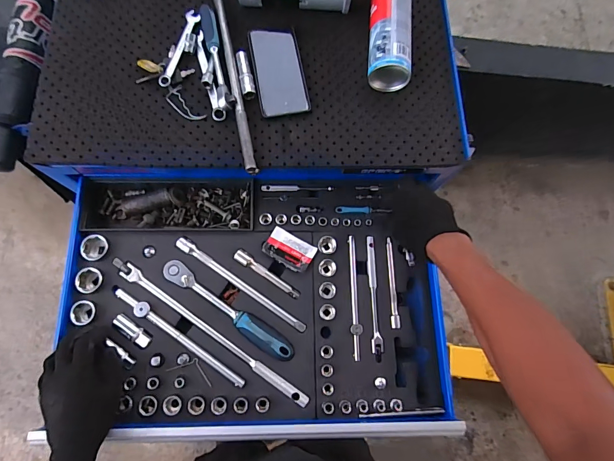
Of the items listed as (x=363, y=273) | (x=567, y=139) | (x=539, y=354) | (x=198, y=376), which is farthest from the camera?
(x=567, y=139)

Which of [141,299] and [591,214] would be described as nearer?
[141,299]

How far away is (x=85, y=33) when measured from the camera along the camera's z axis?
1.950 feet

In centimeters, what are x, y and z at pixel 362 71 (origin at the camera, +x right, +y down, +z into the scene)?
(9.2, -26.7, 61.2)

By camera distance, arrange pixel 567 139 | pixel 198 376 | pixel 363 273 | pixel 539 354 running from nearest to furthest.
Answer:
pixel 539 354
pixel 198 376
pixel 363 273
pixel 567 139

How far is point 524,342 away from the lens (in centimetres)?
37.0

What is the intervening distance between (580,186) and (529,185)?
0.21 metres

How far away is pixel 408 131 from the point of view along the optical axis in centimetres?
60.0

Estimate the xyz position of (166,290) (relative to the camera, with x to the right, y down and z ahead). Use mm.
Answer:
(-227, 97, 589)

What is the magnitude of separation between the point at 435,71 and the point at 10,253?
168.1 centimetres

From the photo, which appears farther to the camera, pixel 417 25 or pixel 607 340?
pixel 607 340

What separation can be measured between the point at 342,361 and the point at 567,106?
140.6 centimetres

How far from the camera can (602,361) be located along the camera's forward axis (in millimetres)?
1575

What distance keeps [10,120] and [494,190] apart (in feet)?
5.57

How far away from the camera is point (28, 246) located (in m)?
1.45

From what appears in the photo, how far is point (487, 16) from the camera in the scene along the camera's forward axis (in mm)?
1943

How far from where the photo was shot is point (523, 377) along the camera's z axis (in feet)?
1.22

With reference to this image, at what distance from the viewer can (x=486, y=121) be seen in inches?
59.07

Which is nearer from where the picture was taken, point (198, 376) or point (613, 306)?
point (198, 376)

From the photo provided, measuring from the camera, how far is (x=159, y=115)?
0.58 meters

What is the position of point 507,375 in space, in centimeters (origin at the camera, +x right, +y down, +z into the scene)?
(20.6, 14.9, 39.0)

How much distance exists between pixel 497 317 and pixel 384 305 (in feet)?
0.74

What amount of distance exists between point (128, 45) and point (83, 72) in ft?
0.28
